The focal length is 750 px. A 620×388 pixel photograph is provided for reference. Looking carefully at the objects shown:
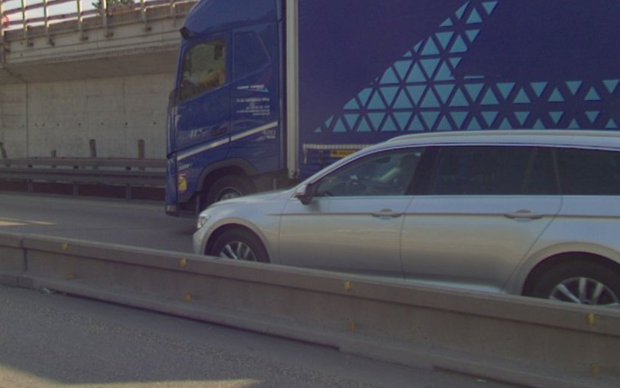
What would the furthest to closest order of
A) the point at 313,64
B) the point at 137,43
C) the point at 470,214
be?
the point at 137,43 > the point at 313,64 > the point at 470,214

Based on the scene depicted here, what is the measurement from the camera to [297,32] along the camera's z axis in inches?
384

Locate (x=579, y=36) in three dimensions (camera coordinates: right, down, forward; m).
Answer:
(2.68, -1.56, 7.93)

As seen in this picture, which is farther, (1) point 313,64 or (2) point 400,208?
(1) point 313,64

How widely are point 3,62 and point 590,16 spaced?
20.7 meters

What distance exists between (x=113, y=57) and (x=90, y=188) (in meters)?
4.12

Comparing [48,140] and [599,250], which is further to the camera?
[48,140]

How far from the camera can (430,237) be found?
5.52 metres

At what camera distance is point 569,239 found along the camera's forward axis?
5058 millimetres

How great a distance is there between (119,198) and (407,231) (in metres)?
14.0

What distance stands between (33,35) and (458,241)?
2063cm

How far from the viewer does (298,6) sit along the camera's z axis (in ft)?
32.1

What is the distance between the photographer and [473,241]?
538cm

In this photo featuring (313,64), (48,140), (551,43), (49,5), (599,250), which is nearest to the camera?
(599,250)

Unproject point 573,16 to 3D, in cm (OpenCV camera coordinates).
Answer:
(263, -177, 794)

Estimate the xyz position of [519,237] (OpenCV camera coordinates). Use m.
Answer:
(1.35, 0.27, 5.20)

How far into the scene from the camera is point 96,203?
54.6 feet

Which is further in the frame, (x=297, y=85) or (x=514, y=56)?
(x=297, y=85)

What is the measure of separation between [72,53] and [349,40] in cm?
1485

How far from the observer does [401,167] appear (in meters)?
5.93

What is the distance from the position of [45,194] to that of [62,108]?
4.62m

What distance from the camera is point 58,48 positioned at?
72.5ft

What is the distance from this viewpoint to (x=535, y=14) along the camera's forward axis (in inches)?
320
